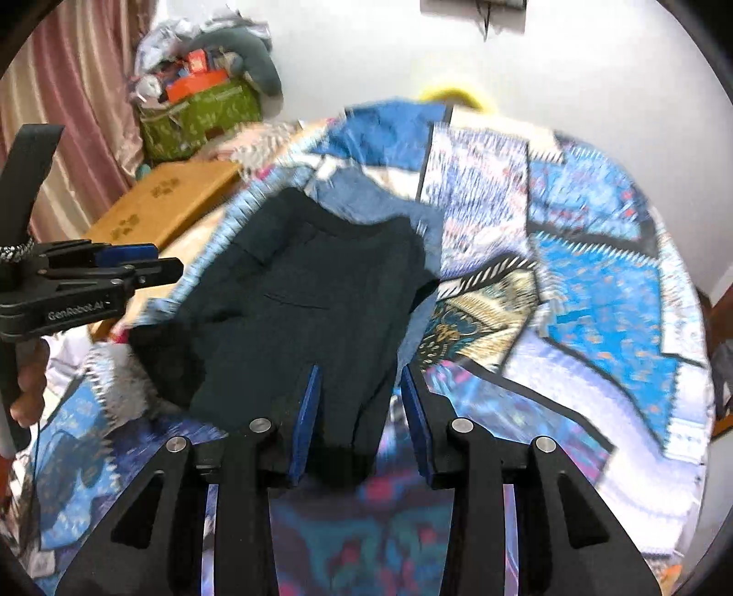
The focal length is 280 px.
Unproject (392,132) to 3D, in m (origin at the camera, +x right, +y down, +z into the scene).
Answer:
(0.059, -0.289, 0.413)

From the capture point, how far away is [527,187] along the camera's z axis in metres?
0.362

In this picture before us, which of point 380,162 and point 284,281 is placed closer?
point 284,281

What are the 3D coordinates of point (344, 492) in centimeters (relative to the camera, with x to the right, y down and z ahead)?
(-0.7, 10.0, 12.7)

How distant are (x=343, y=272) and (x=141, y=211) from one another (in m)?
0.533

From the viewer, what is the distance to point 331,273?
237 mm

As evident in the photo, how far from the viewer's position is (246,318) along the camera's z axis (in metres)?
0.222

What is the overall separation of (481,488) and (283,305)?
7.85 inches

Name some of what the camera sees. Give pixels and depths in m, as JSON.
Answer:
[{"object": "jeans", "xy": [366, 201], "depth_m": 0.348}]

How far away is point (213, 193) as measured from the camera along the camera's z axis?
1.562 ft

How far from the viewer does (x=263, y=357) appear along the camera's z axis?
0.640ft

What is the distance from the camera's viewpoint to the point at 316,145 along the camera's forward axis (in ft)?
1.465

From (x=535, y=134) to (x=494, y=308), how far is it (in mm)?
431

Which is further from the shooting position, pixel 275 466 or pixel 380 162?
pixel 380 162

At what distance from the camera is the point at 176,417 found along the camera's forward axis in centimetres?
19.4

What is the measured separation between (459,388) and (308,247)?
0.611 feet

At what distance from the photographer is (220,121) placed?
100.5cm

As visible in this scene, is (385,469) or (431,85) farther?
(431,85)
